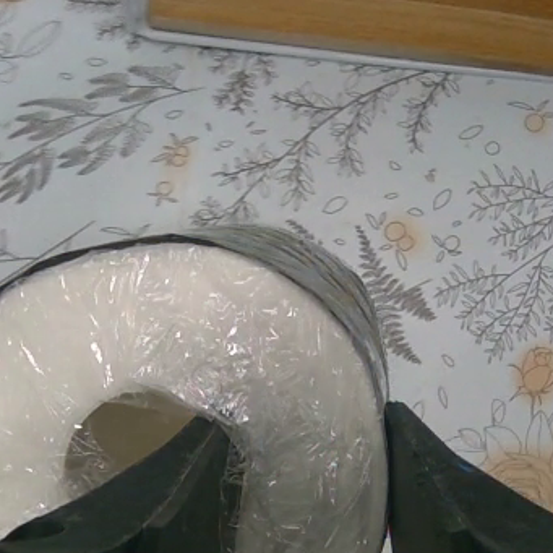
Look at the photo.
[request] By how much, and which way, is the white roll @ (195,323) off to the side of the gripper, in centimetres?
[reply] 2.2 cm left
